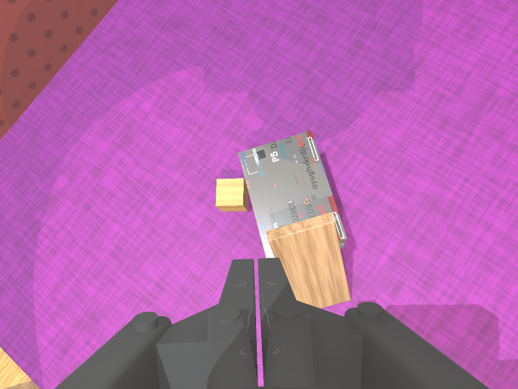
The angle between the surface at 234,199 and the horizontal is 0 deg.
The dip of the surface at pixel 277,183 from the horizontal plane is 0 deg.
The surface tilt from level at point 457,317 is 0 deg.
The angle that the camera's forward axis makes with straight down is 17 deg.
